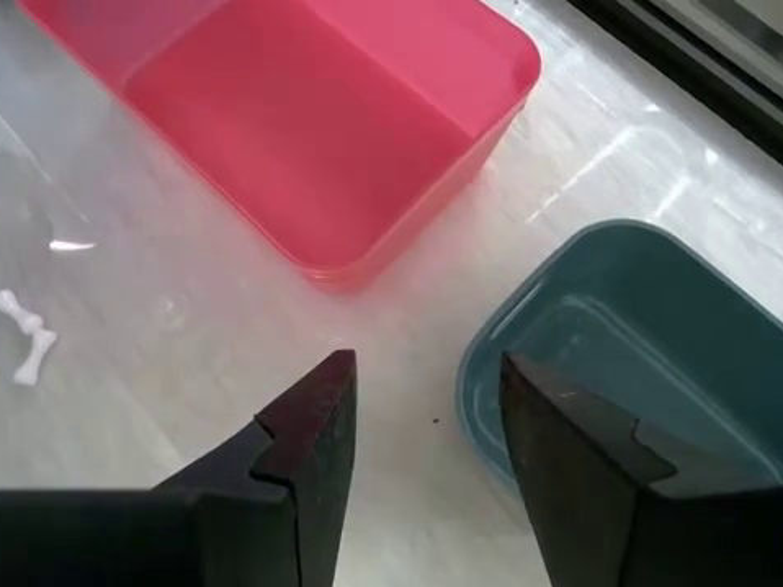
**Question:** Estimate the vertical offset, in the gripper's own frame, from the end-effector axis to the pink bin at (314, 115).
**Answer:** Up 4.5 cm.

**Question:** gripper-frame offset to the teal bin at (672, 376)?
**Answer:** Right 11.1 cm; down 5.9 cm; forward 10.6 cm.

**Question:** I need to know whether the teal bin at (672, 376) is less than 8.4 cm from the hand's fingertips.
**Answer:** No.

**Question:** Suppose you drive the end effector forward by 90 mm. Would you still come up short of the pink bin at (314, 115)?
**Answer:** Yes.

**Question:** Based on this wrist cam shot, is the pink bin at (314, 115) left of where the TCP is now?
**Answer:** Yes.

